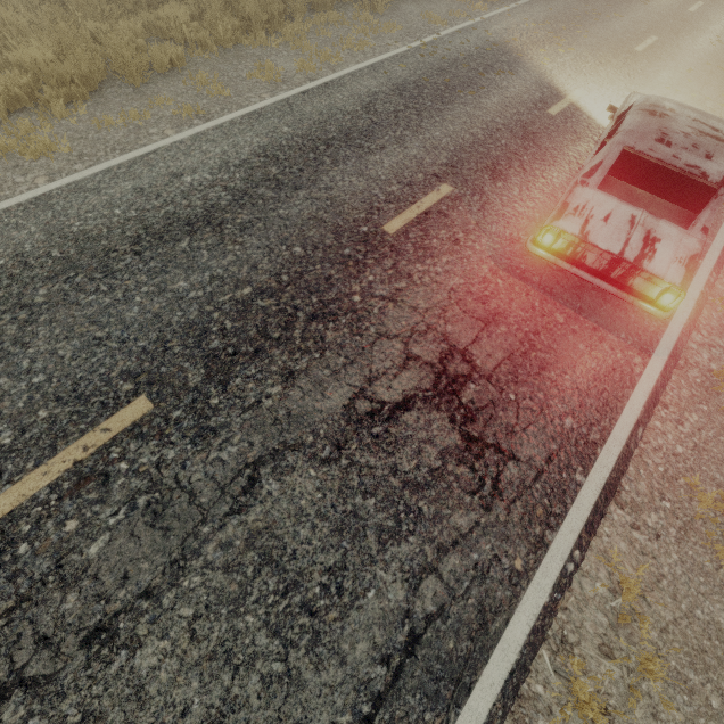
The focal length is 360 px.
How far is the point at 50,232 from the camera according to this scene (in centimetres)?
437

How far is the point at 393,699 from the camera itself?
8.55ft

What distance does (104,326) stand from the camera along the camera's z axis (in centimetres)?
376

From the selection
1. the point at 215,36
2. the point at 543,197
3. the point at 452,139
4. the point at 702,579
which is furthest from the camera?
the point at 215,36

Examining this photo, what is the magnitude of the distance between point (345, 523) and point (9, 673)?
2.40 metres

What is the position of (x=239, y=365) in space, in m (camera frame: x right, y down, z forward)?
(-1.24, 0.04, 3.68)

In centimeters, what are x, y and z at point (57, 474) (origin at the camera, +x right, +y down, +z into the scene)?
(-252, 93, 301)

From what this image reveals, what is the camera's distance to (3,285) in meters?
3.92

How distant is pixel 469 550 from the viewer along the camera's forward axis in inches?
124

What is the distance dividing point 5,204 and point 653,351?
8332mm

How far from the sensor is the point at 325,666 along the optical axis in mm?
2633

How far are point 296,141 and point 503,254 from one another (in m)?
3.70

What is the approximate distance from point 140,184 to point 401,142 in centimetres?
400

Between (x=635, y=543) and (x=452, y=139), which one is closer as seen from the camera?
(x=635, y=543)

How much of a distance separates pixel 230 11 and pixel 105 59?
10.8ft

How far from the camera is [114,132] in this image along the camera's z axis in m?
5.81

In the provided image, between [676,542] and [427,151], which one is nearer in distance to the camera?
[676,542]

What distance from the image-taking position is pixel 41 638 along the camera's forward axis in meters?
2.50

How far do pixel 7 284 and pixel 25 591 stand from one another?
3146 millimetres

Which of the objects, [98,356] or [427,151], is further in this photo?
[427,151]

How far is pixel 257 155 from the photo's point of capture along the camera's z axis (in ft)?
18.1

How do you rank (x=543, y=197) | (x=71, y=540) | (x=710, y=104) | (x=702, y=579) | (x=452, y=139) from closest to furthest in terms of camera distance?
(x=71, y=540) < (x=702, y=579) < (x=543, y=197) < (x=452, y=139) < (x=710, y=104)

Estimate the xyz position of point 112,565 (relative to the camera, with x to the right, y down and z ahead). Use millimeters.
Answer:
(-1891, 1539, 2753)
